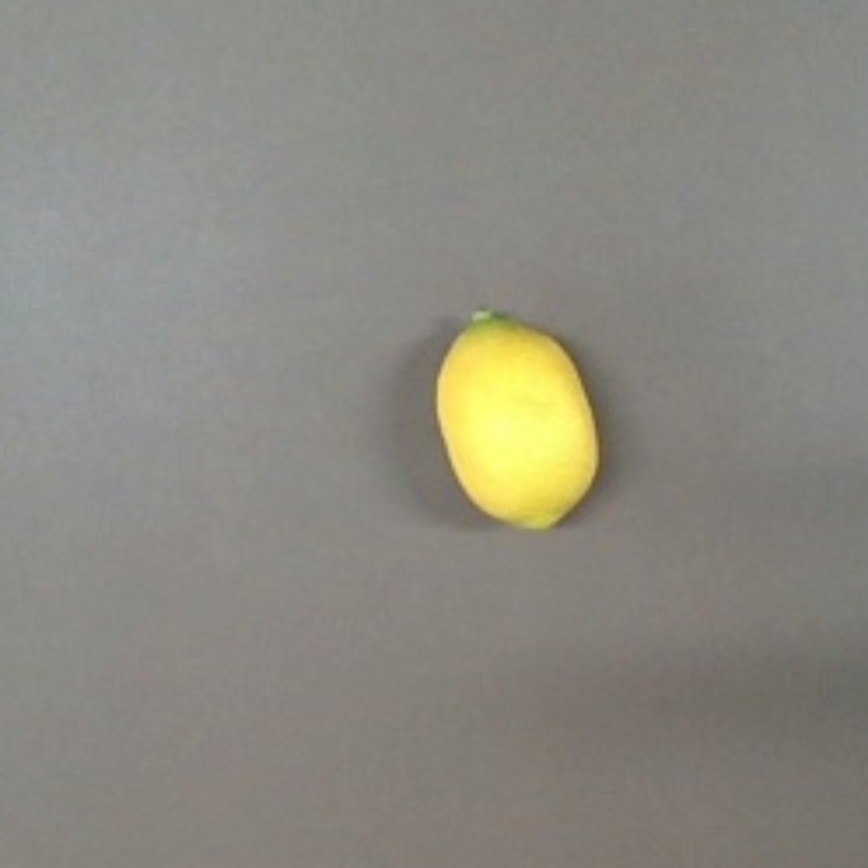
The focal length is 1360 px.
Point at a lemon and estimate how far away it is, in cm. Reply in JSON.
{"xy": [516, 418], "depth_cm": 54.4}
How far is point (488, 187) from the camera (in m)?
0.58
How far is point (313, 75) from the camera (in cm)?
57.8
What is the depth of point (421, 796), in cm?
62.6
